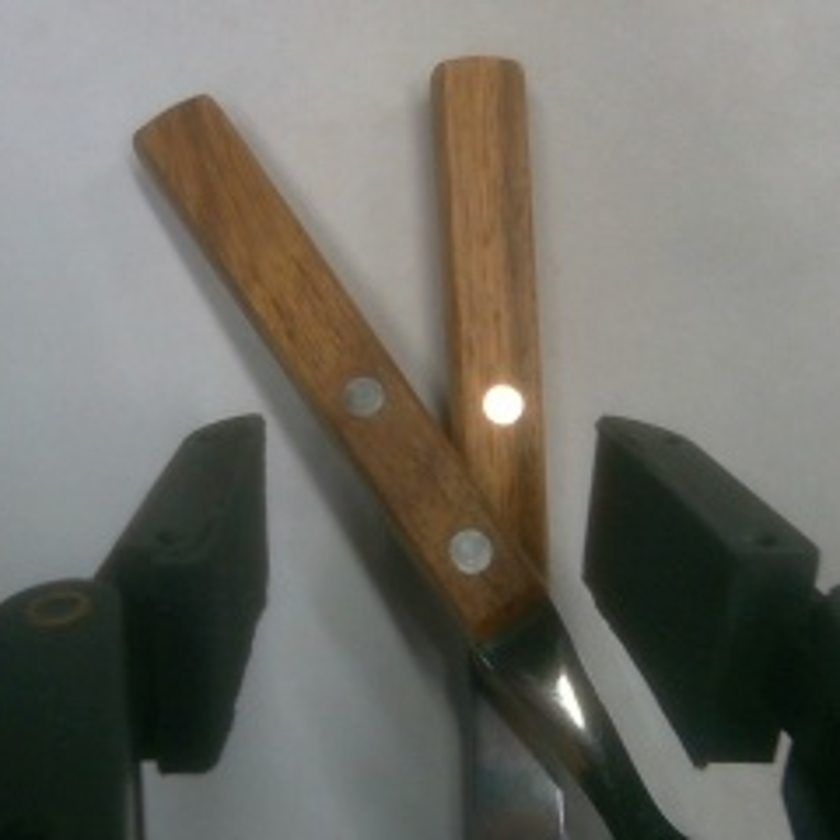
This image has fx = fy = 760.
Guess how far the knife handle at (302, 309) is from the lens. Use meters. It's about 0.116 m away.
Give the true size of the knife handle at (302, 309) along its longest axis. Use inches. About 3.8 in, I think.
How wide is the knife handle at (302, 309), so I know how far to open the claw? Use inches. Just about 0.5 in.
